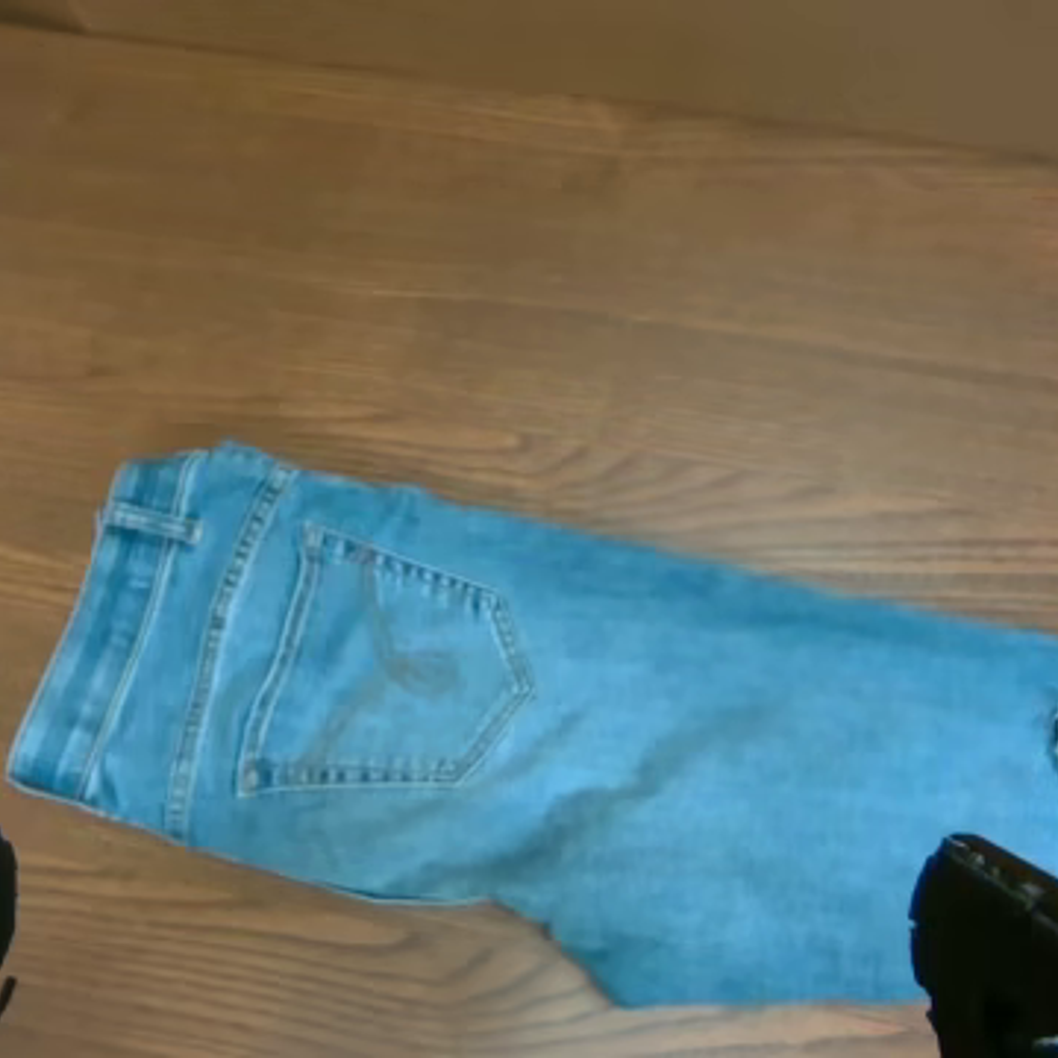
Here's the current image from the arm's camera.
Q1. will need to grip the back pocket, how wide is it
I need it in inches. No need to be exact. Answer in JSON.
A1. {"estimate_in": 5}

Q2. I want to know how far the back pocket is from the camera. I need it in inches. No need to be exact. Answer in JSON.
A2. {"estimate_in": 20}

